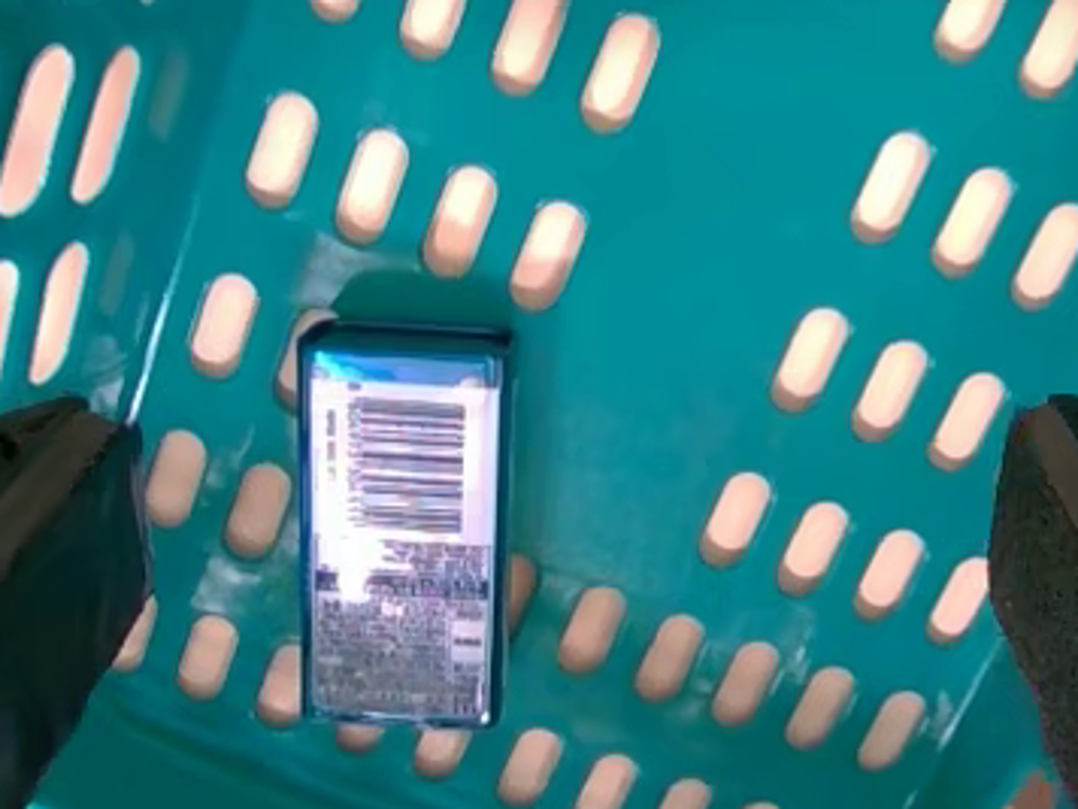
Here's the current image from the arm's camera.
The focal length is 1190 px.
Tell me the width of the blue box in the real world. 3.7 cm
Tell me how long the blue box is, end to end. 7.7 cm
